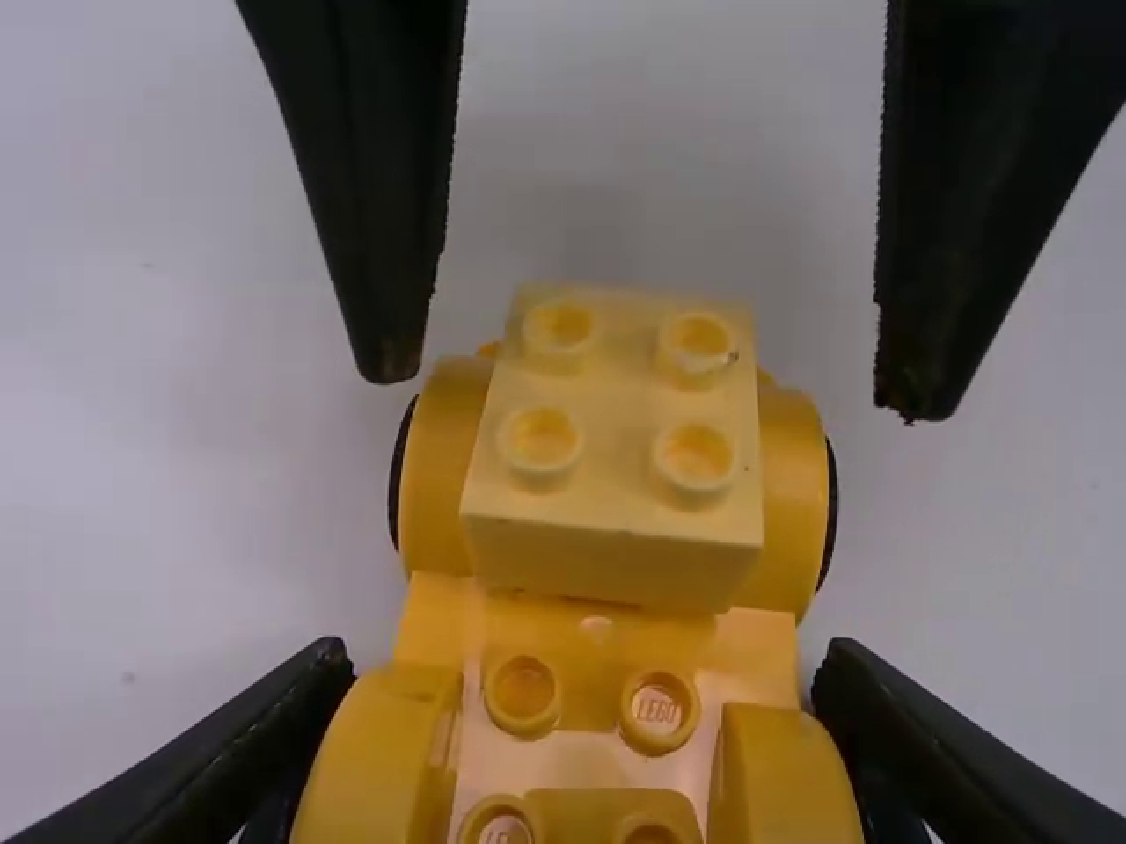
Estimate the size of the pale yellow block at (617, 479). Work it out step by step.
Real size ≈ 3.9 cm
Endpoints: (601, 599), (643, 294)
Size in the image = √((643 - 601)² + (599 - 294)²) = 308 px
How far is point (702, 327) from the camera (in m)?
0.09
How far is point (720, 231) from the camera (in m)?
0.16
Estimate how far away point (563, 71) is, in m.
0.20
